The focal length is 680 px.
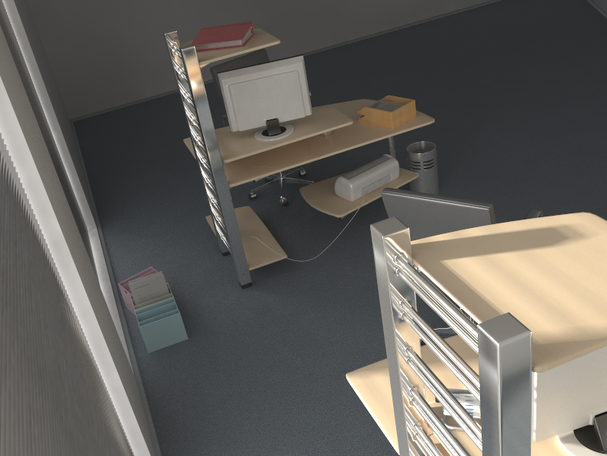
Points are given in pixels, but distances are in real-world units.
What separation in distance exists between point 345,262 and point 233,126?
44.7 inches

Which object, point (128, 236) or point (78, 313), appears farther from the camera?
point (128, 236)

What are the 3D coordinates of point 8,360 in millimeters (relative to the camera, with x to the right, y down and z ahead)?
(-542, 243, 1232)

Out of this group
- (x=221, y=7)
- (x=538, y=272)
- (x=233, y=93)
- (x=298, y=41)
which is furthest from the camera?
(x=298, y=41)

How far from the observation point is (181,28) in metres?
8.04

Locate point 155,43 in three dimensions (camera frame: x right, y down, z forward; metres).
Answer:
(-1.74, -2.16, 7.99)

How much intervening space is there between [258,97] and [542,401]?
2.77 m

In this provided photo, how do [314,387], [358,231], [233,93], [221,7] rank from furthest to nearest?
1. [221,7]
2. [358,231]
3. [233,93]
4. [314,387]

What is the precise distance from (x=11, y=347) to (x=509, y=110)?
555 cm

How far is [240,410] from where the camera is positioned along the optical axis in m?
3.43

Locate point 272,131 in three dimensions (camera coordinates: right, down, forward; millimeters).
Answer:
(-188, -585, 4146)

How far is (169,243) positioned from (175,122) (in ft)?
8.74

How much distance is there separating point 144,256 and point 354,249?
155 centimetres

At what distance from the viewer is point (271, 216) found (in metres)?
5.16

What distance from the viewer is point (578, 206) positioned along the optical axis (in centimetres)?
459

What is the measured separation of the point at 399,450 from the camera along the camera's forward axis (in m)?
2.11

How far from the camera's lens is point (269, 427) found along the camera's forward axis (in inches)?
130

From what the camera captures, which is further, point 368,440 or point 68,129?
point 68,129

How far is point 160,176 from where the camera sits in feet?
20.2

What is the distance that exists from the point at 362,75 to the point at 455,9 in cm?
240

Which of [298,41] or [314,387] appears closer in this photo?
[314,387]

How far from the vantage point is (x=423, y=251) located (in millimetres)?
1742

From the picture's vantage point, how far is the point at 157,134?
7.14m
